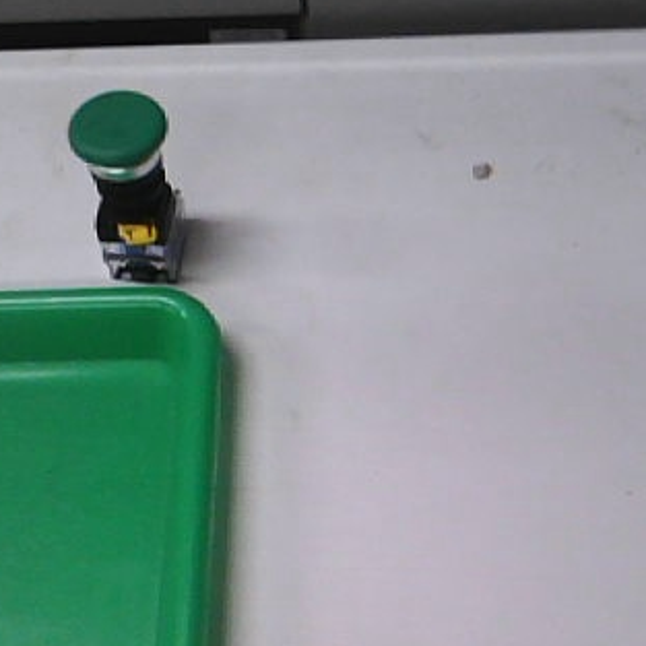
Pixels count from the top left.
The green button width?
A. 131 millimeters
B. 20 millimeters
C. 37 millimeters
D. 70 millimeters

C

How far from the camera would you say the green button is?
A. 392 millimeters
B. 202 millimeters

A

